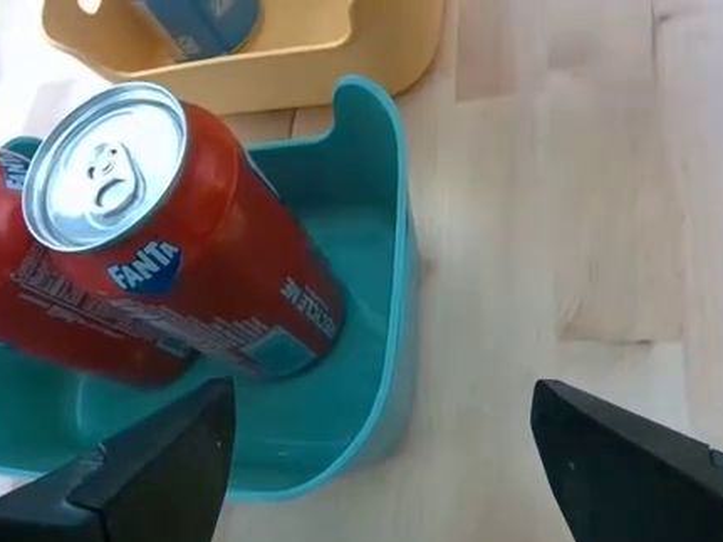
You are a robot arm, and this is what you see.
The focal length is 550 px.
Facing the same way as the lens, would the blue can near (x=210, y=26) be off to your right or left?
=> Left
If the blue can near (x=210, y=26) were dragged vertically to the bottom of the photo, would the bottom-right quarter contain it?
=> No
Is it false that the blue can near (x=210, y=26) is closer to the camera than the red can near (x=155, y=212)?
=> Yes
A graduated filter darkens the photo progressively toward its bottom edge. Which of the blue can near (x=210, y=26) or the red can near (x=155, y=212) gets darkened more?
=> The red can
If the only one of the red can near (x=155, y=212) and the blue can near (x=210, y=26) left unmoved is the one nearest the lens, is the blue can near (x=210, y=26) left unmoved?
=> No
